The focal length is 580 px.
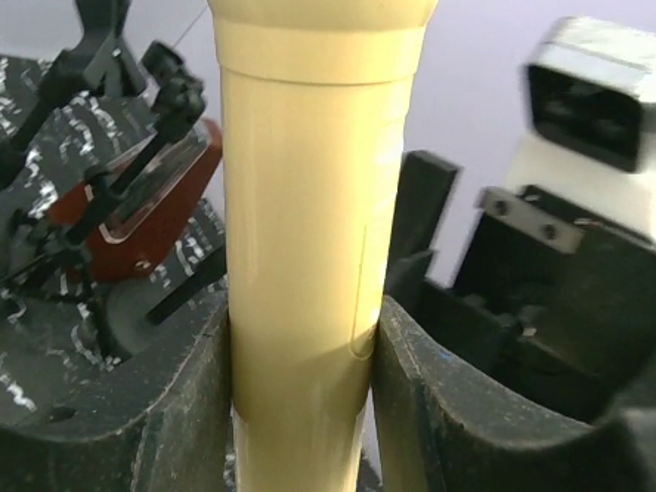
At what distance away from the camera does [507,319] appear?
21.9 centimetres

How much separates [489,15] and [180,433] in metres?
0.68

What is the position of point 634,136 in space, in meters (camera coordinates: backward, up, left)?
(-0.173, 0.032, -0.091)

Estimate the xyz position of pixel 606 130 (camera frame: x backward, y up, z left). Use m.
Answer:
(-0.178, 0.035, -0.085)

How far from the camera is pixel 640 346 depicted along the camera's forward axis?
180 millimetres

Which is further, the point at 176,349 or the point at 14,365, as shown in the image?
the point at 14,365

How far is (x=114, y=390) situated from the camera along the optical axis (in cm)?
8.3

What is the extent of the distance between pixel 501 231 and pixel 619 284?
0.05 m

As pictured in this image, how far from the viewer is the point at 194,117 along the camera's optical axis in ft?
1.31

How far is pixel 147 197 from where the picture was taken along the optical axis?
1.794ft

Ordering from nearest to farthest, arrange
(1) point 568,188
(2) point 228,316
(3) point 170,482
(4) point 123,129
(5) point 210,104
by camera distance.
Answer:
(3) point 170,482, (2) point 228,316, (1) point 568,188, (4) point 123,129, (5) point 210,104

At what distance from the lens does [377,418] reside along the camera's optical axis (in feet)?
0.41

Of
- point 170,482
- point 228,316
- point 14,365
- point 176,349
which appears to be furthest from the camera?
point 14,365

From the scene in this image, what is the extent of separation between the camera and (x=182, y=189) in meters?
0.55

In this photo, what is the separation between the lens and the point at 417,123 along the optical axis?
2.357 feet

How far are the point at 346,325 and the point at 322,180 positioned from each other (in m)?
0.03

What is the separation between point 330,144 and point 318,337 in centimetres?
3.9

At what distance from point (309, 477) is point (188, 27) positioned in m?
0.84

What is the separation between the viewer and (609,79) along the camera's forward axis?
0.16 meters

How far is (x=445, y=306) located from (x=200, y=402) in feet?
0.49

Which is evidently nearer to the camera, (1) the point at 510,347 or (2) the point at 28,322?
(1) the point at 510,347

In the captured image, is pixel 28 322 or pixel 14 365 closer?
pixel 14 365

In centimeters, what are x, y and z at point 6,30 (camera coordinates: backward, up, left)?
(-66.0, 25.4, 37.8)
